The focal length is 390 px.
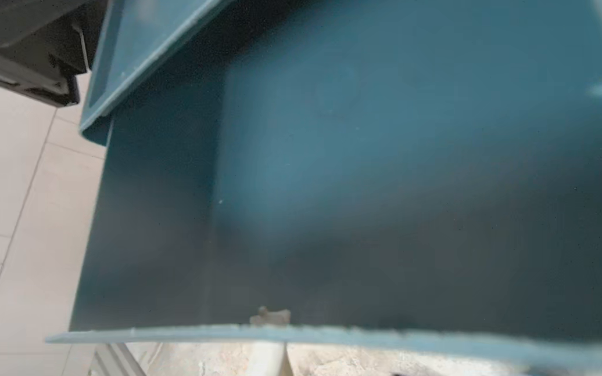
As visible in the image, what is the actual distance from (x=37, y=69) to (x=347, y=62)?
16.3 cm

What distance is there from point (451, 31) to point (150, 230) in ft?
0.481

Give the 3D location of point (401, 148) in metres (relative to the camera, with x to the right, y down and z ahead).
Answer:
(0.031, -0.012, 0.118)

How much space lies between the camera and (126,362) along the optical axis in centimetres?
60.7

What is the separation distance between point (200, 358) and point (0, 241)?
36.2 centimetres

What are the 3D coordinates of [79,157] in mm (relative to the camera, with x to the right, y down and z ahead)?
(-347, -47, 645)

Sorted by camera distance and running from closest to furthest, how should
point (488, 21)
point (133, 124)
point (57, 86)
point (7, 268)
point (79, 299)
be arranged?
point (488, 21)
point (79, 299)
point (133, 124)
point (57, 86)
point (7, 268)

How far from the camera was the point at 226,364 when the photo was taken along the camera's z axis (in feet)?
1.434

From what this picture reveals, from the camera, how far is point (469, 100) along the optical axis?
10.1 cm

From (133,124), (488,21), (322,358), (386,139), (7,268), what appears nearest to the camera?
(488,21)

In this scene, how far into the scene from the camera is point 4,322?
626 mm

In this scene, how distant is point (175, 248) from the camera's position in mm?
189

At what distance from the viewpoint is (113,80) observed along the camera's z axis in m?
0.169

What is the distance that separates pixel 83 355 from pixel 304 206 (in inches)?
27.43

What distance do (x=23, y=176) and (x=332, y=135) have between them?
62.4 centimetres

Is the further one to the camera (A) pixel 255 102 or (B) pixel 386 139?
(A) pixel 255 102

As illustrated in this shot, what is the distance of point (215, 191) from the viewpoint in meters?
0.203

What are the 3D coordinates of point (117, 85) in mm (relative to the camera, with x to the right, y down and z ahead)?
(-71, -38, 157)

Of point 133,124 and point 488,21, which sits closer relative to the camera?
point 488,21

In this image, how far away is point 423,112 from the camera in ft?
0.370

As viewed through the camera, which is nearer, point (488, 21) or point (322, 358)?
point (488, 21)

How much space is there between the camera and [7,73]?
0.202 metres

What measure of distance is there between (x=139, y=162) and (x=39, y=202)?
1.795ft
